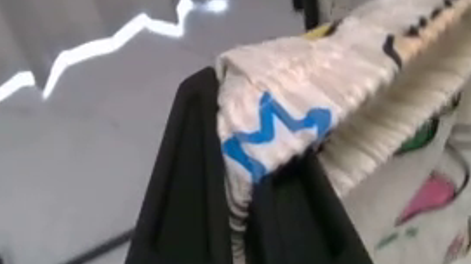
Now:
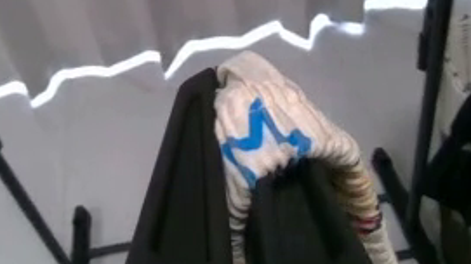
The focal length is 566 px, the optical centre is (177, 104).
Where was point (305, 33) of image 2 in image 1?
[173, 20]
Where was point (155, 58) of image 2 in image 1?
[28, 80]
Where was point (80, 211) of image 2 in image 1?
out of view
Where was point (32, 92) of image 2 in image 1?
out of view
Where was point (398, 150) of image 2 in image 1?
hidden
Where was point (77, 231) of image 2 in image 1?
out of view
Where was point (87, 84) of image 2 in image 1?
out of view
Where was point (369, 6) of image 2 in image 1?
out of view
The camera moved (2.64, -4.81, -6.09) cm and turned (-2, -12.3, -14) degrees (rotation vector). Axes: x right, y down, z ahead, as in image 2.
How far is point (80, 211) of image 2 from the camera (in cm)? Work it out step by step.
Same point in image 1: out of view, so can't triangulate
Depth by eye: about 129.5 cm
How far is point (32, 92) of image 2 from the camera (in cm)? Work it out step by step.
Same point in image 1: out of view, so can't triangulate
Depth by eye: about 165.5 cm
